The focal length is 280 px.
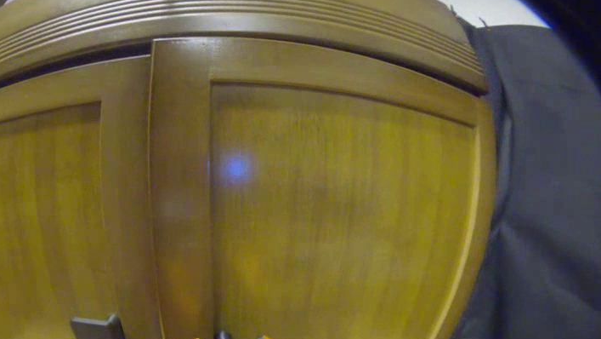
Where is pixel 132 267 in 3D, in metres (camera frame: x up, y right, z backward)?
(-0.061, -0.095, -0.124)

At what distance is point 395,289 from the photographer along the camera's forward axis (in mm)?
182

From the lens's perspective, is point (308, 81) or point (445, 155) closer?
point (308, 81)

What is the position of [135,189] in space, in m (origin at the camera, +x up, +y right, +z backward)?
(-0.009, -0.086, -0.125)

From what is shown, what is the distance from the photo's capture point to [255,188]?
145mm

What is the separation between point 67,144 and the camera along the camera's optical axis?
0.116m

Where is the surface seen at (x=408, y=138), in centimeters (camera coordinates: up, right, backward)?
(2.6, 7.2, -17.2)

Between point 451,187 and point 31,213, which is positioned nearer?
point 31,213

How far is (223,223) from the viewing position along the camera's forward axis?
0.141 meters

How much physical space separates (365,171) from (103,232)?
162mm

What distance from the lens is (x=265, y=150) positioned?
145 mm

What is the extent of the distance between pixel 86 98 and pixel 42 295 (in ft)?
0.535

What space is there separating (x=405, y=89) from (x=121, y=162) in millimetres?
178

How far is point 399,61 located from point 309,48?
65 millimetres

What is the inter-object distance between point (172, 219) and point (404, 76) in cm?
17.4

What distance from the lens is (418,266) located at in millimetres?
187

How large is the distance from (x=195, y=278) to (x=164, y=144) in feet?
0.286

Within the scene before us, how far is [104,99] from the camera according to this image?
0.390 feet

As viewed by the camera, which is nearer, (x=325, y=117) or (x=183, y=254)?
(x=183, y=254)

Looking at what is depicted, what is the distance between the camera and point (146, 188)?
12.6 cm

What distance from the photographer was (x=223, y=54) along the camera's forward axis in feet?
0.432
